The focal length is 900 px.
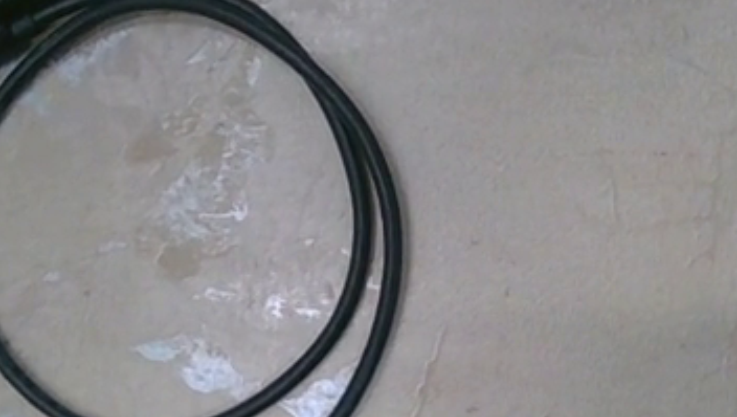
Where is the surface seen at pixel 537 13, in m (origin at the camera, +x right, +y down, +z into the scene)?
(0.049, -0.055, 0.268)

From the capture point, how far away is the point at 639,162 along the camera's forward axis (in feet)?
0.853

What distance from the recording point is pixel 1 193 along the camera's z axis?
0.296 m

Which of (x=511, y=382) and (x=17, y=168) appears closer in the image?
(x=511, y=382)

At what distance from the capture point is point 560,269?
0.859 ft

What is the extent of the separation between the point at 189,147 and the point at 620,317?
5.53 inches

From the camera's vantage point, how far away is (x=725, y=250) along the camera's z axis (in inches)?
9.98

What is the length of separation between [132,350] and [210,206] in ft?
0.173

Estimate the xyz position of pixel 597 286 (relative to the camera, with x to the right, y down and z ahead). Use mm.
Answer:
(66, 23, 259)

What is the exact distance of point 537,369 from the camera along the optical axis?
261mm

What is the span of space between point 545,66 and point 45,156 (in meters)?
0.160

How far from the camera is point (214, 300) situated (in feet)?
0.918

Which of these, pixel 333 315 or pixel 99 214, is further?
pixel 99 214

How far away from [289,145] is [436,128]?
45mm

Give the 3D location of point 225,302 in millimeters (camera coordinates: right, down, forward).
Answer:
(-45, 30, 279)

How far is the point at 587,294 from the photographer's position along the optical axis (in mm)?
260

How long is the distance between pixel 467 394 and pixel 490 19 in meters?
0.110

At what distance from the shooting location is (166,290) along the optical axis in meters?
0.283

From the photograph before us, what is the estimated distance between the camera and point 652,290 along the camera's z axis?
256mm

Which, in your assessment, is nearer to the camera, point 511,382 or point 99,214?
point 511,382

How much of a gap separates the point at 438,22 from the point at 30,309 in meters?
0.159
